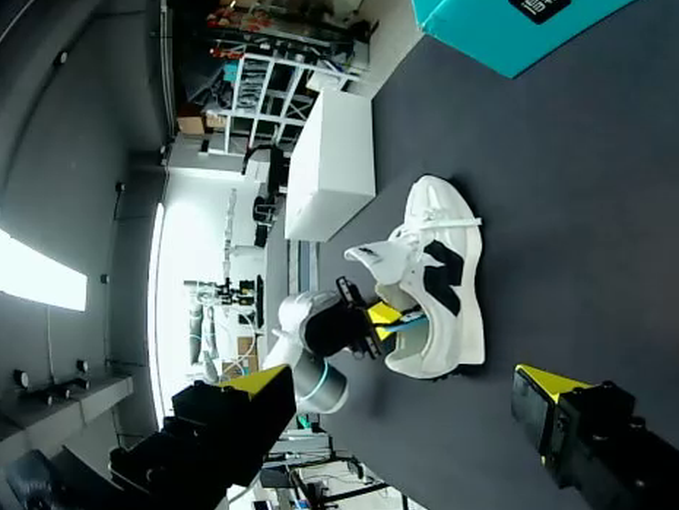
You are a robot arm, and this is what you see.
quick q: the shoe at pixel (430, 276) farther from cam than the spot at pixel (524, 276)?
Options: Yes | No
Yes
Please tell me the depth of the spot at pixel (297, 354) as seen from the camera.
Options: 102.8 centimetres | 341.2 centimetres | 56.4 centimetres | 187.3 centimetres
56.4 centimetres
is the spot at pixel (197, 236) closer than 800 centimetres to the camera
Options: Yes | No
Yes
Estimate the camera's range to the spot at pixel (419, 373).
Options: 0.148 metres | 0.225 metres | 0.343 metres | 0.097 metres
0.343 metres
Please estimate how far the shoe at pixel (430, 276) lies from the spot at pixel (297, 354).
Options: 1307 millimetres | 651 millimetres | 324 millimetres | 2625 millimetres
324 millimetres
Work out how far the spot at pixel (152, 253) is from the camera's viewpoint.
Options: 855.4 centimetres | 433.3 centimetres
433.3 centimetres
